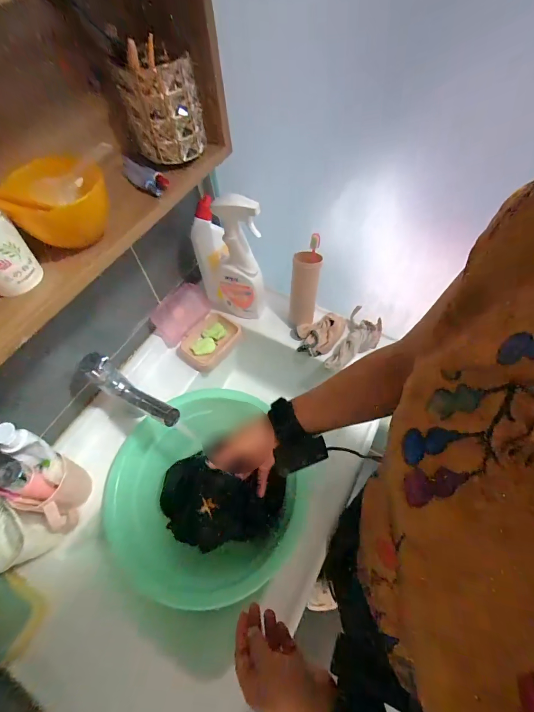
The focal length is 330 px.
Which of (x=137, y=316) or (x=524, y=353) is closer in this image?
(x=524, y=353)

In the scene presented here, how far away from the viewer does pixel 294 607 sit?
43.3 centimetres

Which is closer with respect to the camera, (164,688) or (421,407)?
(421,407)

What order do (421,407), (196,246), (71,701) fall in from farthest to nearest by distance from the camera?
(196,246) → (71,701) → (421,407)

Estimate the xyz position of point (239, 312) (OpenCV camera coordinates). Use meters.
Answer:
(-0.064, -0.099, 0.746)

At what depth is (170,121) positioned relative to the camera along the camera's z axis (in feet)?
1.33

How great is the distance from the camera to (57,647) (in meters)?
0.46

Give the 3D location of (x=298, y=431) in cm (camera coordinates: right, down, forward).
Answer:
(4.2, 10.2, 44.1)

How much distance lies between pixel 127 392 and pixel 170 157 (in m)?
0.37

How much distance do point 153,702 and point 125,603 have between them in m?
0.13

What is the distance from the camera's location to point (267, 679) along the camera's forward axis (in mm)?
329

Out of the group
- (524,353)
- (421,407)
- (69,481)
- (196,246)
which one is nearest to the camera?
(524,353)

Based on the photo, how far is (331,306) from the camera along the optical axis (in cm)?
71.5

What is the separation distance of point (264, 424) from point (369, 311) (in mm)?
389

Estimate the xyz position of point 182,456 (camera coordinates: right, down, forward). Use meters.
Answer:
(-0.173, 0.205, 0.666)

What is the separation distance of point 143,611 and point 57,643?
0.392 ft

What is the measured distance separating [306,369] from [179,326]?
0.30 meters

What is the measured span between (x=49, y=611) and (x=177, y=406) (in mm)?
346

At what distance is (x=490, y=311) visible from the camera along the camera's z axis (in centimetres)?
20.7

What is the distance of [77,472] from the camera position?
1.889 feet

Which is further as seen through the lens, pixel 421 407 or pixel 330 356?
pixel 330 356

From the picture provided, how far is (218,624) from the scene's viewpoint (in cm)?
45.3

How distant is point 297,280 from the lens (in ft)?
2.23
